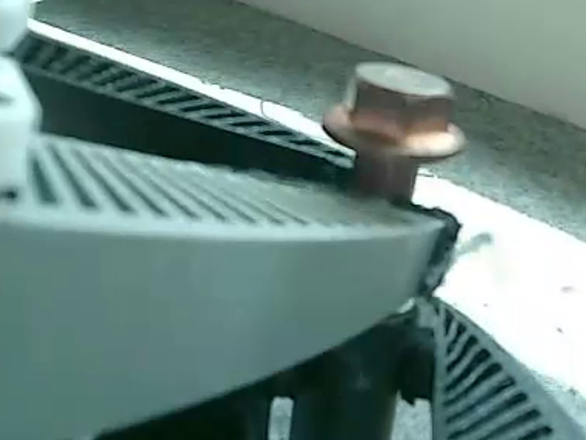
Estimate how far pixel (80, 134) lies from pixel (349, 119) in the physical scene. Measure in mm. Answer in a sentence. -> Pixel (349, 119) and pixel (80, 134) sit about 39 mm from each other.
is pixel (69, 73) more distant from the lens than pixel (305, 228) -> yes
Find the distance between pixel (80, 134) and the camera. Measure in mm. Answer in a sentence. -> The distance from the camera to pixel (80, 134) comes out to 105 mm.
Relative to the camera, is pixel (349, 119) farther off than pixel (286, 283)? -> yes
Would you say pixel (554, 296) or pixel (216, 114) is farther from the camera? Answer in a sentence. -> As for pixel (554, 296) and pixel (216, 114), the farther away is pixel (554, 296).
